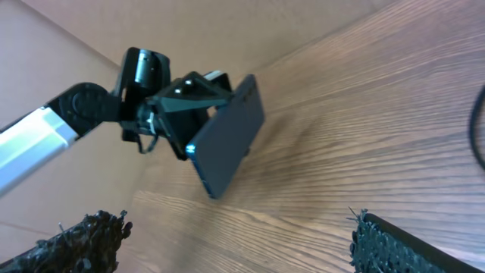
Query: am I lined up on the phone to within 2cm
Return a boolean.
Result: false
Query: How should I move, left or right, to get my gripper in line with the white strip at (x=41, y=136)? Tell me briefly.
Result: Left, judging by the image.
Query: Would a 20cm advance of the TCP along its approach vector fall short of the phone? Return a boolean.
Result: false
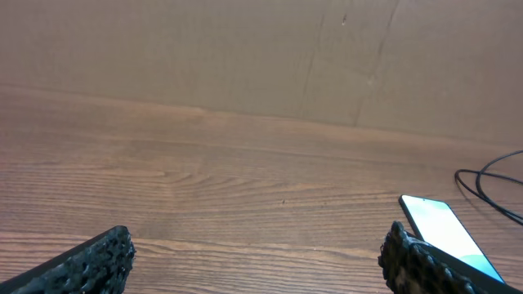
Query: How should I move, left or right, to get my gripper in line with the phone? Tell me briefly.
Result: Right, judging by the image.
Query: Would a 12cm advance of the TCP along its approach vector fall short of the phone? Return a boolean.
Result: true
